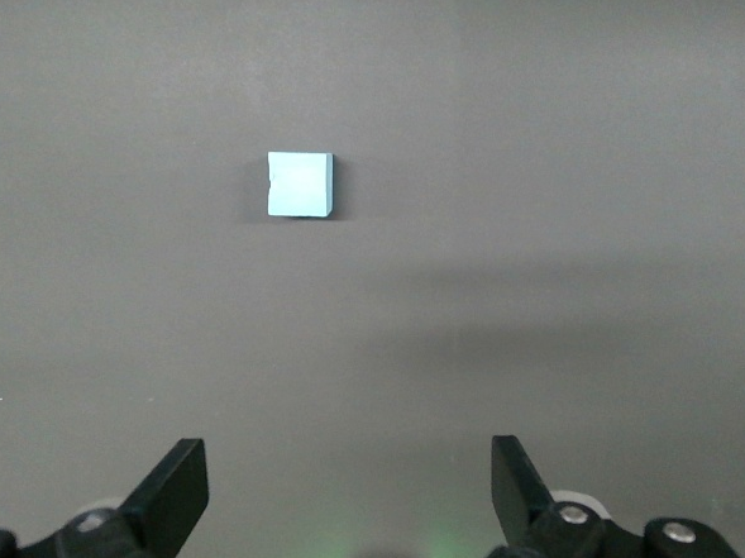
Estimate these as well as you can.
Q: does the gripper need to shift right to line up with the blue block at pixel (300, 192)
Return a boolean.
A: False
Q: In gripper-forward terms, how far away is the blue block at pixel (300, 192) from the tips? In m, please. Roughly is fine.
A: Roughly 0.33 m
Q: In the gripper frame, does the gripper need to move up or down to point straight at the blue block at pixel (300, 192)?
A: Up
